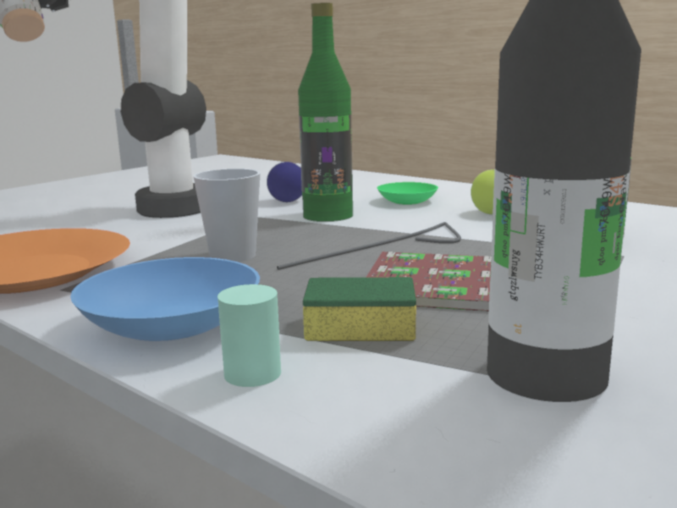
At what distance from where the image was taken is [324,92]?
93.4 cm

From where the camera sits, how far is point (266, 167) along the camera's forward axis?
147.7cm

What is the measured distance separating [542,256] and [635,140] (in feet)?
8.969

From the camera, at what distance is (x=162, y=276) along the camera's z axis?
0.680m

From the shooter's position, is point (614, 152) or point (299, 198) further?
point (299, 198)

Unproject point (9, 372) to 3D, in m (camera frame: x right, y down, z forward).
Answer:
(-1.217, 0.437, 2.512)

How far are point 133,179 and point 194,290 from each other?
77.6 cm

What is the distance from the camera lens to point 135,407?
50.8cm

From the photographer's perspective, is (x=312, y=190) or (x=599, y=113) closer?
(x=599, y=113)

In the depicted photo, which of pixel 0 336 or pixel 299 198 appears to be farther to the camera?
pixel 299 198

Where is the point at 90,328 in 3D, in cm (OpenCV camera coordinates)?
(-22.6, 6.8, 62.0)

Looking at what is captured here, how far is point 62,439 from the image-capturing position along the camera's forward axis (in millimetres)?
2056

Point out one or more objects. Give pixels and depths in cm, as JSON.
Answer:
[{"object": "ball", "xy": [285, 182], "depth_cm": 108.2}, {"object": "bowl", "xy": [160, 296], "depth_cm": 66.7}]

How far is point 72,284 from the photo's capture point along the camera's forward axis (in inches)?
29.15

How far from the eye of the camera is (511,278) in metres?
0.463

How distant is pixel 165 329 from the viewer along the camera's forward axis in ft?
1.793

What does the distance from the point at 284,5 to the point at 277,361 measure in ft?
12.721

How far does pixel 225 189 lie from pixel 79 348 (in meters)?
0.261
